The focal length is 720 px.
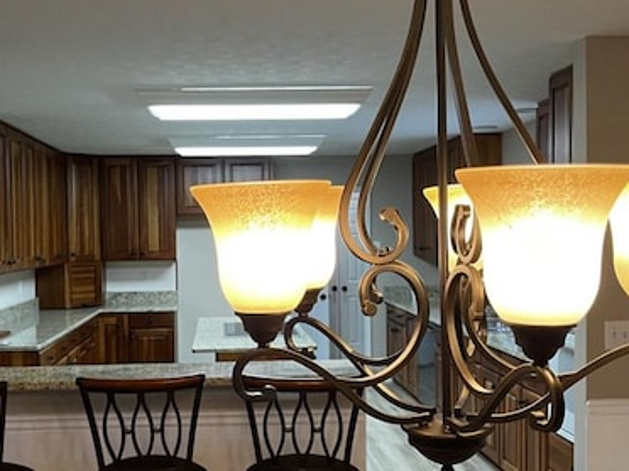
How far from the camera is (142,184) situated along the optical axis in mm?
6775

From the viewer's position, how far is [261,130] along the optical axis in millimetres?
4922

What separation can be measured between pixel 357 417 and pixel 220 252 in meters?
1.85

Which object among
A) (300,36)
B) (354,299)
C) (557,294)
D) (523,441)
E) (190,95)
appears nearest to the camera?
(557,294)

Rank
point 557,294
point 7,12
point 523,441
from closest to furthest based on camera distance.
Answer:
point 557,294, point 7,12, point 523,441

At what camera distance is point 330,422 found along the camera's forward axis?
3.03 m

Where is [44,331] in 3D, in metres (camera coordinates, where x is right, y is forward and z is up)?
(-2.00, 5.15, -0.71)

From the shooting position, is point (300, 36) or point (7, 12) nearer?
point (7, 12)

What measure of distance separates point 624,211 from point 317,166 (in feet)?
19.7

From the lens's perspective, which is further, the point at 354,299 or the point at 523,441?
the point at 354,299

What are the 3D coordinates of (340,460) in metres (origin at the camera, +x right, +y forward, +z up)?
(0.10, 2.86, -0.89)

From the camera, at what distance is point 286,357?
115 centimetres

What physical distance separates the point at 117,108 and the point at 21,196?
120cm

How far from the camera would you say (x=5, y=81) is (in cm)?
333

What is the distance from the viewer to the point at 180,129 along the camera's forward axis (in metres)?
4.88

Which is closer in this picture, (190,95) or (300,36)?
(300,36)

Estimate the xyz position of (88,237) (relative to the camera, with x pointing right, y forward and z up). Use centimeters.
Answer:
(-212, 658, -1)

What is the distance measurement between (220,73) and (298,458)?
173cm

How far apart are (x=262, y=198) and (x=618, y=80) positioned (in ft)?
8.01

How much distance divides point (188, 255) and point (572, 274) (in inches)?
250

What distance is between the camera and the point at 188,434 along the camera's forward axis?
110 inches

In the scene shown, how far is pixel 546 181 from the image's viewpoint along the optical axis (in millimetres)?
921

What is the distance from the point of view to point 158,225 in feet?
22.4
